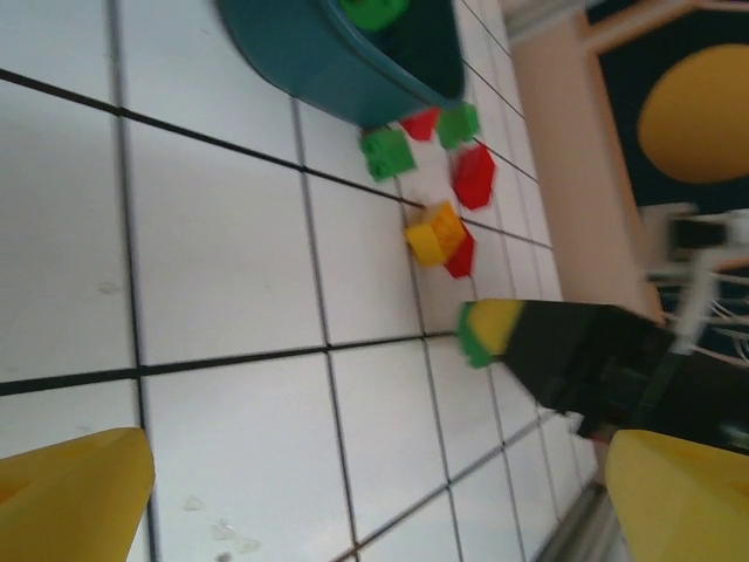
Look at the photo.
**Question:** Which direction and how far sideways to align the fingertips with the small red lego at (472,178)?
**Answer:** Right: 8.7 centimetres

**Question:** Which direction and how far sideways to align the fingertips with the orange-yellow brick at (435,237)?
**Answer:** Right: 4.1 centimetres

**Question:** Along the gripper's pointing direction, how far is the fingertip plane from the small red lego at (472,178)?
**Answer:** Approx. 34.8 centimetres

